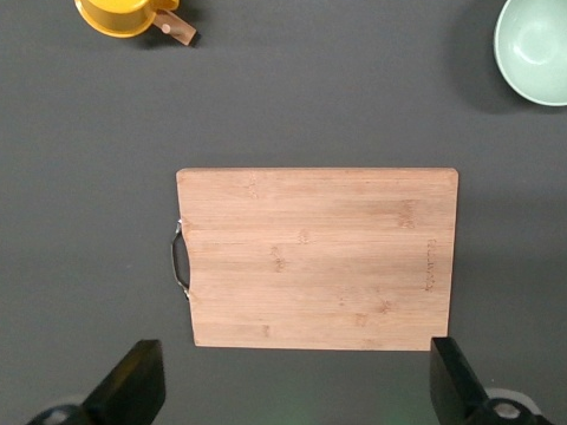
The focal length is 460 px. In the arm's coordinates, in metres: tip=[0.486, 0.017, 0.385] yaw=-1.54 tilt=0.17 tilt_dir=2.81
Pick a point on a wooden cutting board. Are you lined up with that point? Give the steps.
Wooden cutting board: at (312, 257)
Where the gripper would land: (337, 169)
Gap right in the image ≈ -0.032 m
Gap up in the image ≈ -0.110 m
Image right, in the arm's axes = (cos(yaw), sin(yaw)) = (cos(-1.54), sin(-1.54)) = (0.031, -1.000)
Image up, in the arm's axes = (-sin(yaw), cos(yaw)) = (1.000, 0.031)
Move = gap right · image right + gap up · image up = -0.032 · (0.031, -1.000) + (-0.110) · (1.000, 0.031) = (-0.111, 0.029) m
New position = tip + move = (0.486, 0.017) + (-0.111, 0.029) = (0.375, 0.046) m
Length of the move = √((-0.111)² + 0.029²) = 0.115 m
Lined up (within 0.02 m)? 0.115 ≥ 0.02, so no
